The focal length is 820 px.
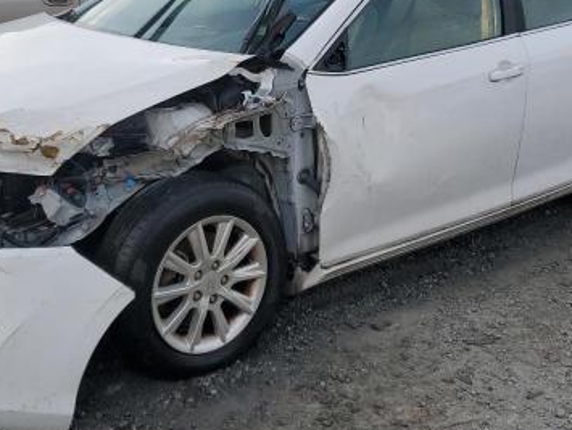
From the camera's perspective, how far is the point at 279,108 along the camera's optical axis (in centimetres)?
297

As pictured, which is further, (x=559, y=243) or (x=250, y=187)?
(x=559, y=243)

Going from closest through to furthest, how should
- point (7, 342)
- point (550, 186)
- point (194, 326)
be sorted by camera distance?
1. point (7, 342)
2. point (194, 326)
3. point (550, 186)

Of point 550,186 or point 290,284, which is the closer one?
point 290,284

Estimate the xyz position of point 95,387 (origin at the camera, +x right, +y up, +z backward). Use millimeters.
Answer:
(-672, -607, -2889)

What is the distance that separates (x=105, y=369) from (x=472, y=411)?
1.31 meters

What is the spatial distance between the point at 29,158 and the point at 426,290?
6.62 feet

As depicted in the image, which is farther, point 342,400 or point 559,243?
point 559,243

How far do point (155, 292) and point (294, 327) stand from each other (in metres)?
0.86

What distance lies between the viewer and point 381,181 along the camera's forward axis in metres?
3.22

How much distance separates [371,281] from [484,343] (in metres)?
0.68

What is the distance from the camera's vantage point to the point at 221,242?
2.84 meters

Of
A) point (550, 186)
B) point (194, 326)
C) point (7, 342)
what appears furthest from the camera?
point (550, 186)

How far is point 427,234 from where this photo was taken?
3545mm

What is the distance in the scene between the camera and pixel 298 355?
3.19 m

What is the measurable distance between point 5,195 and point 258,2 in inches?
54.2

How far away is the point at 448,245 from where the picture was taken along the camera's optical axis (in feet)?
14.1

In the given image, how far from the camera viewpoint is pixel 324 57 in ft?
10.1

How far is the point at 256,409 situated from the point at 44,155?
113cm

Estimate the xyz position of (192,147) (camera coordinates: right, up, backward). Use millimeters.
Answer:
(-322, 233, -2786)

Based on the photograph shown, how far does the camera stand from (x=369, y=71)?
3.17 meters

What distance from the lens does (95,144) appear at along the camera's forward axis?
261cm

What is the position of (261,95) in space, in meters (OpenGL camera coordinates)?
(-0.09, 0.43, -2.91)
